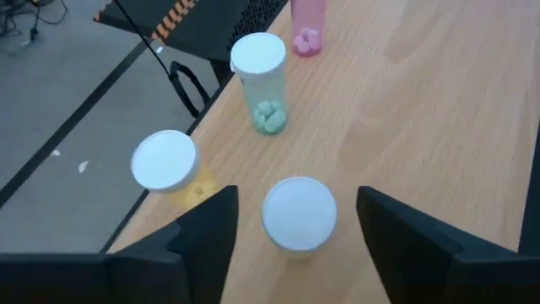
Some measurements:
If the robot finishes with the yellow bottle @ [165, 160] and moves on to the white-capped yellowish bottle @ [299, 214], is its sideways motion in the image to the right or left?
right
In the camera's view, which direction should the gripper travel to get farther from the yellow bottle @ [165, 160], left or right?
right
Should the photographer's focus distance for the pink bottle @ [308, 24] be set farther or nearer compared with that for the yellow bottle @ [165, 160]?
farther
If depth keying removed only the more distant of the white-capped yellowish bottle @ [299, 214] and the pink bottle @ [308, 24], would the pink bottle @ [308, 24] stay in the picture?
no
